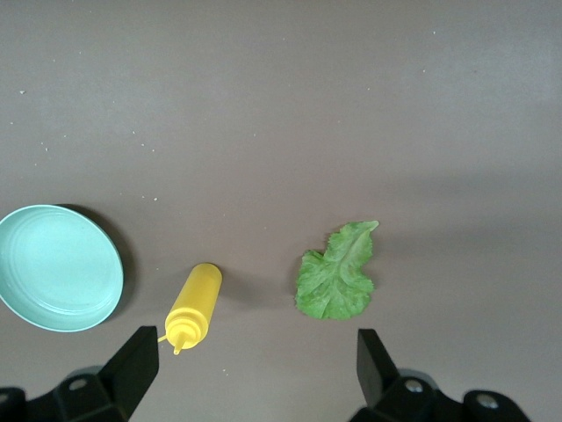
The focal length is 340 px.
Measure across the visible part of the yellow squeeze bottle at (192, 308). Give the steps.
Actual span ≈ 4.5 cm
Opposite edges: (176, 300), (210, 317)
Span in the image = √((210 − 176)² + (317 − 300)²) = 38 px
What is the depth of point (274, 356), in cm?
54.1
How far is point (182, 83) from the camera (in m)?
0.447
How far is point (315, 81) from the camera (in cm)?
44.1
